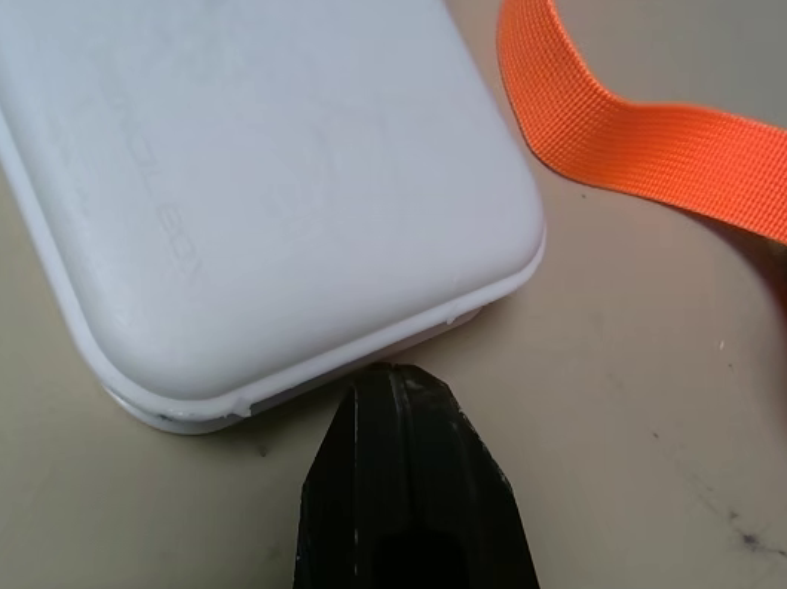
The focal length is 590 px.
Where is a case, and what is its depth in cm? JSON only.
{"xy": [245, 189], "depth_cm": 9.8}
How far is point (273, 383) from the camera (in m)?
0.096
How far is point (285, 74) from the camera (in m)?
0.104
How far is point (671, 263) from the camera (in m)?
0.150
